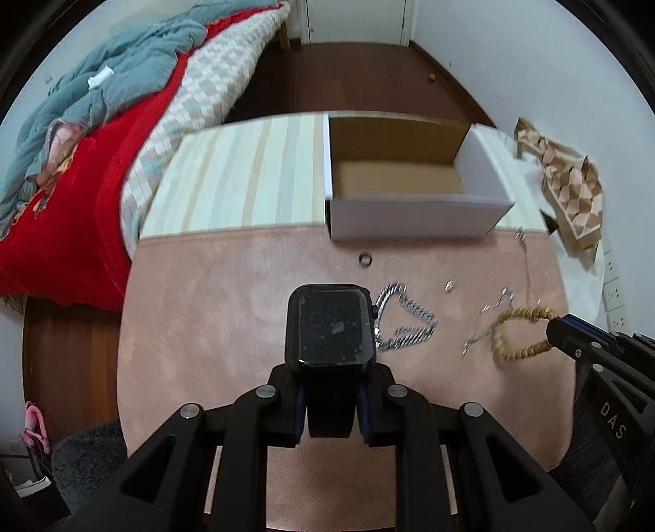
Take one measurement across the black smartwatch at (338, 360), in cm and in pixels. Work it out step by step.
True size ≈ 3.1 cm
Edge pixels: (285, 360), (375, 360)
Size in pixels = 375 − 285 = 90 px
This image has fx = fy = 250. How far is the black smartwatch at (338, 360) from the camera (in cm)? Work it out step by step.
Depth = focal length × true size ÷ size in pixels = 250 × 3.1 ÷ 90 = 8.6 cm
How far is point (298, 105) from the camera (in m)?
1.019
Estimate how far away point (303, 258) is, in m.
0.248
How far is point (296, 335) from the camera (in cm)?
8.6
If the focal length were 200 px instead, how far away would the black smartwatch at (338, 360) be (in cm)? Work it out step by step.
Depth = focal length × true size ÷ size in pixels = 200 × 3.1 ÷ 90 = 6.9 cm
